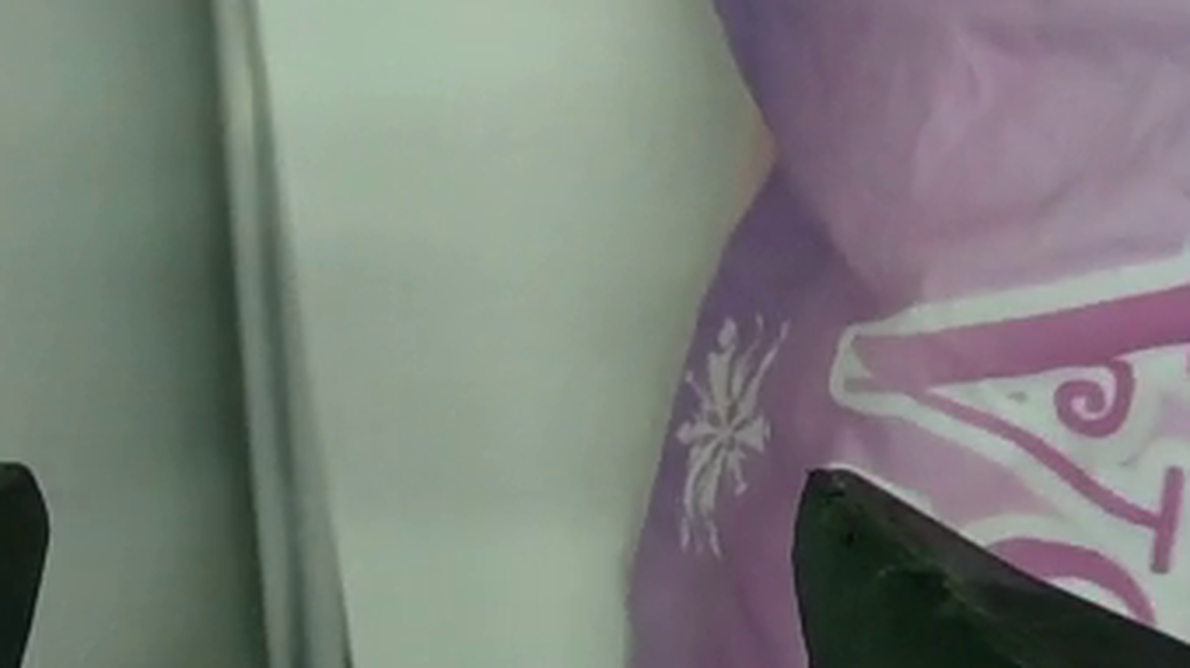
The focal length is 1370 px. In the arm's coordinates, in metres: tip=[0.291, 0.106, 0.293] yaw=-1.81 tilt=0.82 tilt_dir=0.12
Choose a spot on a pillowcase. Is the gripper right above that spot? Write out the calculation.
Pillowcase: pixel (1086, 288)
Going straight down, the gripper lands at: (759, 285)
Offset right in the picture ≈ 0.074 m
Offset up in the picture ≈ 0.012 m
Picture right, in the arm's axes = (cos(yaw), sin(yaw)) = (cos(-1.81), sin(-1.81)) = (-0.237, -0.972)
Picture up, in the arm's axes = (-sin(yaw), cos(yaw)) = (0.972, -0.237)
Move = offset right · picture right + offset up · picture up = 0.074 · (-0.237, -0.972) + 0.012 · (0.972, -0.237) = (-0.006, -0.075) m
New position = tip + move = (0.291, 0.106) + (-0.006, -0.075) = (0.285, 0.031) m
Length of the move = √((-0.006)² + (-0.075)²) = 0.075 m
Lined up (within 0.02 m)? 0.075 ≥ 0.02, so no
